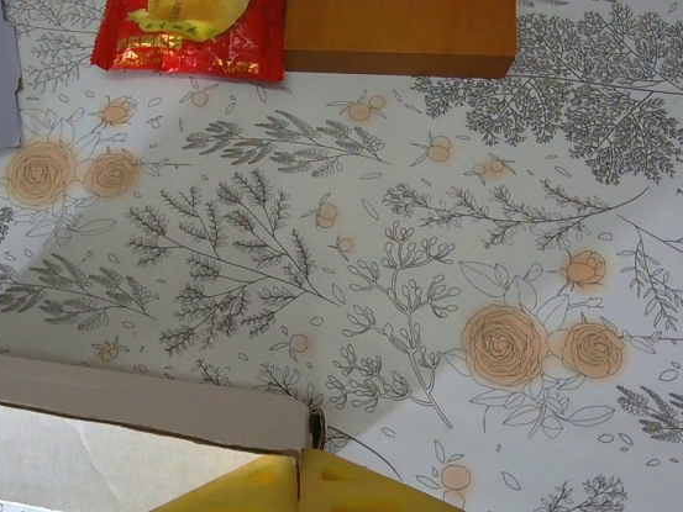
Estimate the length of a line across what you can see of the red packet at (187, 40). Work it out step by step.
True size ≈ 10.5 cm
Edges: (96, 40), (283, 40)
Size in the image = 283 − 96 = 187 px
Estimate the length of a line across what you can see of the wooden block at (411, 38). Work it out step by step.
True size ≈ 11.8 cm
Edges: (285, 38), (515, 38)
Size in the image = 515 − 285 = 230 px
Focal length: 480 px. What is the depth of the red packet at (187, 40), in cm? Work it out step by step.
Depth = focal length × true size / size in the image = 480 × 10.5 / 187 = 27.0 cm
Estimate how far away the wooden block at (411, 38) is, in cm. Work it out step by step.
Depth = focal length × true size / size in the image = 480 × 11.8 / 230 = 24.6 cm
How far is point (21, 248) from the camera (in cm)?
25.8
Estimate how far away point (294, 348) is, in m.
0.235
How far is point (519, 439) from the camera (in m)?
0.219
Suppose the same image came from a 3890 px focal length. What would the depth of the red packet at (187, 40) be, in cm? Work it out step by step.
Depth = focal length × true size / size in the image = 3890 × 10.5 / 187 = 218.4 cm
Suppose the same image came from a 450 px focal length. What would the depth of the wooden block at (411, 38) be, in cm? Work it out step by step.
Depth = focal length × true size / size in the image = 450 × 11.8 / 230 = 23.1 cm
